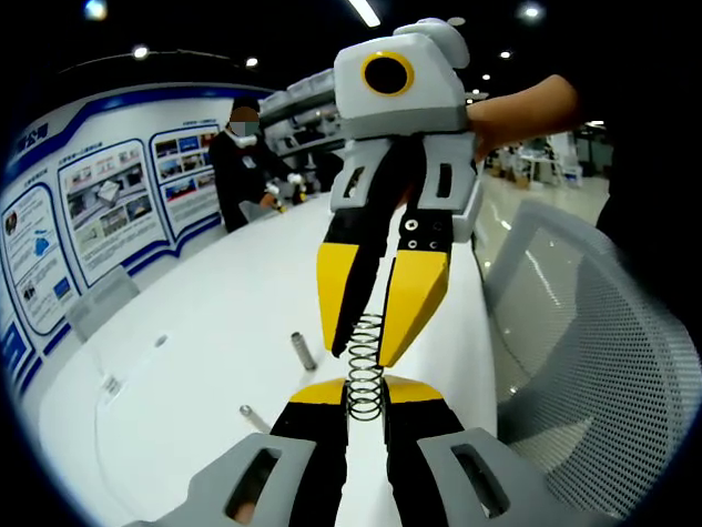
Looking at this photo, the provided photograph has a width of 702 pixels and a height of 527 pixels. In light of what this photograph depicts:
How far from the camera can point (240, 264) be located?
69.0cm

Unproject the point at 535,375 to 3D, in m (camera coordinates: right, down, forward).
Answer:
(0.203, 0.123, 0.178)

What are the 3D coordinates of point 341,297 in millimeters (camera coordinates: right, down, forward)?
(-4, 14, 96)

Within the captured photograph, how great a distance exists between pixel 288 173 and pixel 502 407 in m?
1.693

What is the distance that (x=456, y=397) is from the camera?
19.3 centimetres

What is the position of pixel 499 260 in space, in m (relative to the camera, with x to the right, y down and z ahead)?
(0.240, -0.007, 0.326)

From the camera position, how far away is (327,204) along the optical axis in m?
1.271

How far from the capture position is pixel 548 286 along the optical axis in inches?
8.23

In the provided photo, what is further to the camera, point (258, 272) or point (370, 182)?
point (258, 272)

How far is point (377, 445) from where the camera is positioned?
16.8 centimetres

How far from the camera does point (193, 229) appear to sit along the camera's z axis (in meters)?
1.976

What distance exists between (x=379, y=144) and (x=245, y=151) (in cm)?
150.8

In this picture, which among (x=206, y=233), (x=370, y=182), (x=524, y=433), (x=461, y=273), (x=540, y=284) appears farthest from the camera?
(x=206, y=233)

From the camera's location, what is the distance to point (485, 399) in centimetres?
17.8

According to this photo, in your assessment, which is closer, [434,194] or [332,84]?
[434,194]

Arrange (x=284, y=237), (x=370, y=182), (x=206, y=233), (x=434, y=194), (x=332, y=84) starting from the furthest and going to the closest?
(x=206, y=233) → (x=332, y=84) → (x=284, y=237) → (x=370, y=182) → (x=434, y=194)

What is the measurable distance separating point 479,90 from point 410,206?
5981 mm

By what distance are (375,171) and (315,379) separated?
0.239 meters

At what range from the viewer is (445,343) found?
0.866ft

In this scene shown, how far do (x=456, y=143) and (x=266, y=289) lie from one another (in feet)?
1.565

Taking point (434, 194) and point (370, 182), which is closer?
point (434, 194)

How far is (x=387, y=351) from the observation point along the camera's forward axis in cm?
8.2

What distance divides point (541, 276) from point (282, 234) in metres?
0.854
